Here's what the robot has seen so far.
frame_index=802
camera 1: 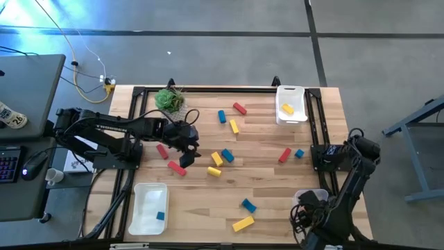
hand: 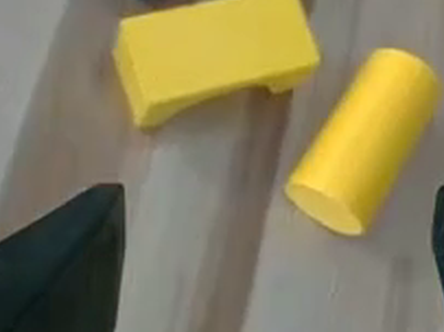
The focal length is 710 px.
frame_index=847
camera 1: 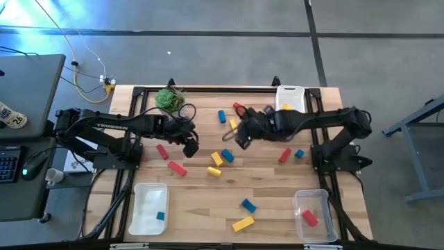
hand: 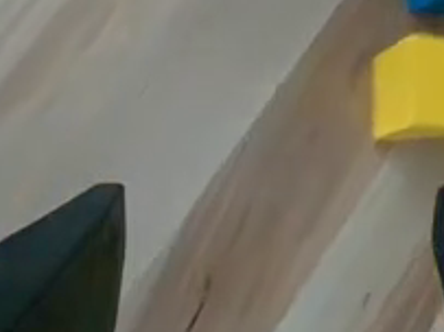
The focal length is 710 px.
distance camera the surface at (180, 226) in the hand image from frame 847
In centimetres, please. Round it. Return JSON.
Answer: {"estimate_cm": 22}
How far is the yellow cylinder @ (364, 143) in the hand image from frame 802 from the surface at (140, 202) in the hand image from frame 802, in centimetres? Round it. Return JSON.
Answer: {"estimate_cm": 8}
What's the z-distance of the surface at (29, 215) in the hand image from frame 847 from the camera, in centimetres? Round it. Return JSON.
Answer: {"estimate_cm": 21}
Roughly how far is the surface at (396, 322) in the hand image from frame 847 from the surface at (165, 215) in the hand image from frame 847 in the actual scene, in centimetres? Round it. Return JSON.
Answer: {"estimate_cm": 8}
